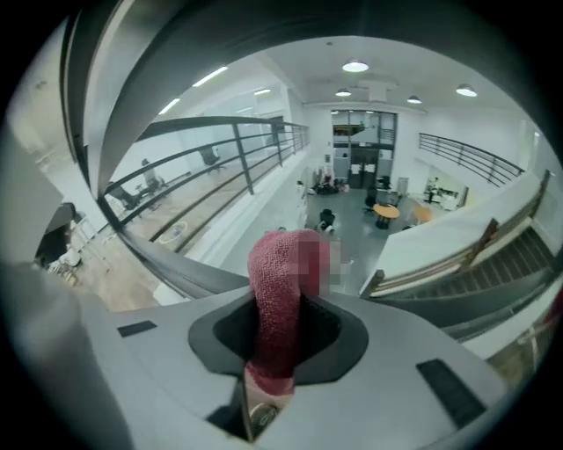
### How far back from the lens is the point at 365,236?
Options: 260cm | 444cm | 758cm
444cm

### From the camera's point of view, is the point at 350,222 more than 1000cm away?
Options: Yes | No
No

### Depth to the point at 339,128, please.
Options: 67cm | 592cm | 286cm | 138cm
592cm

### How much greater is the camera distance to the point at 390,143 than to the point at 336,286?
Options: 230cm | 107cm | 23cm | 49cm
230cm

